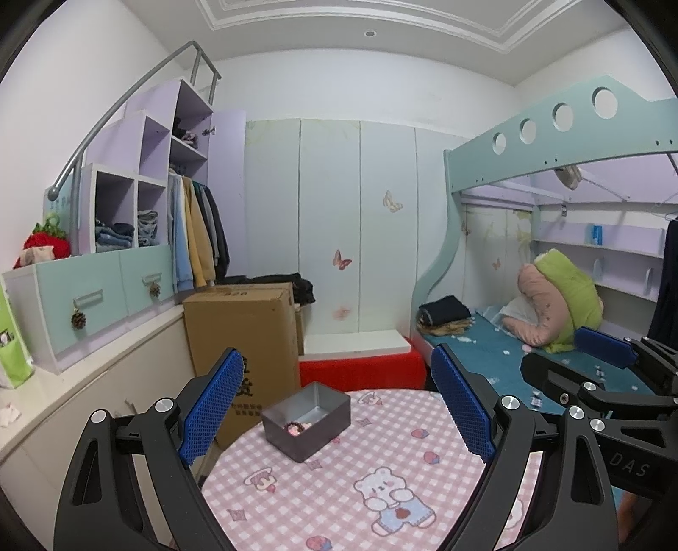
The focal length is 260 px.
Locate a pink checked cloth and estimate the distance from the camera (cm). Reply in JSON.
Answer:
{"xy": [339, 488], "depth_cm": 30.5}

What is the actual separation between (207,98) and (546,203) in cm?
278.1

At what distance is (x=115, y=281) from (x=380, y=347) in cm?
140.2

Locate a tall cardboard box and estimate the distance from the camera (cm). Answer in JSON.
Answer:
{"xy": [244, 339], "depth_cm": 100.0}

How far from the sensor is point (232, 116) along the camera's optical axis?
140.5 cm

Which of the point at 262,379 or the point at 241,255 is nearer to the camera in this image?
the point at 262,379

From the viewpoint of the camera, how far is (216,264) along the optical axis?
1.417 metres

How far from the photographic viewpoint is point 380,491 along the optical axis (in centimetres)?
29.3

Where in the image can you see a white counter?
(64,390)

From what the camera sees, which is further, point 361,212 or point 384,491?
point 361,212

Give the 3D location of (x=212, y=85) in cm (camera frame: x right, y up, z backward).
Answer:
(-87.3, 140.6, -132.2)

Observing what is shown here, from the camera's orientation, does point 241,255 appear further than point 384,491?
Yes

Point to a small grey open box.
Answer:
(306, 420)

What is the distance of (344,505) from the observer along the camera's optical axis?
0.270 m

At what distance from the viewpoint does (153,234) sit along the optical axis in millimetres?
1001

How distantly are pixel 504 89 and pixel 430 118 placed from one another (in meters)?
1.079

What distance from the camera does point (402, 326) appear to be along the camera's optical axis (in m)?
1.831

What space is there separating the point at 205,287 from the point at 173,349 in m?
0.432

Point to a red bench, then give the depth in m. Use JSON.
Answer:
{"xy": [362, 369], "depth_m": 1.460}

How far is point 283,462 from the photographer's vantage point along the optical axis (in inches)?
14.08

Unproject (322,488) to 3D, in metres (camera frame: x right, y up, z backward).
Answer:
(-0.018, -0.308, -0.304)

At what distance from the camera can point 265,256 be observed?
1.669 m
